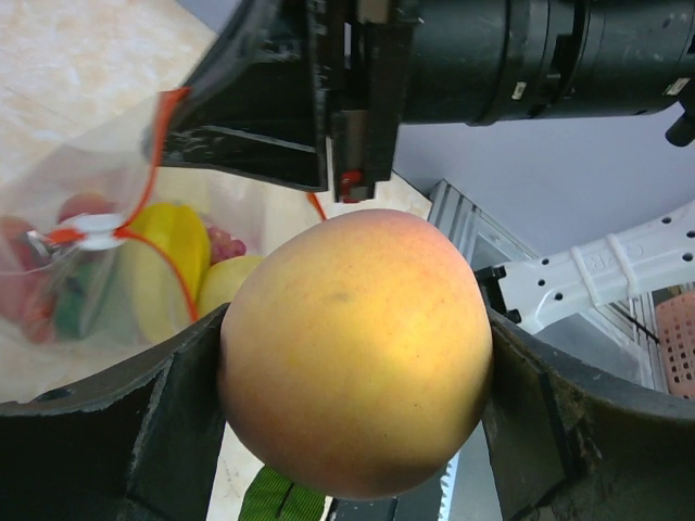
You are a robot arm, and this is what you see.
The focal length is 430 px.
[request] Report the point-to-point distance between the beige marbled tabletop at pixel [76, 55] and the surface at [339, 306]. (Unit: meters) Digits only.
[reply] 0.527
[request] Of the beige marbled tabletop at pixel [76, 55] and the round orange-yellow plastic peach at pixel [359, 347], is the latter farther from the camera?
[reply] No.
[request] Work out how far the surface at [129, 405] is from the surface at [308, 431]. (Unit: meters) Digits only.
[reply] 0.037
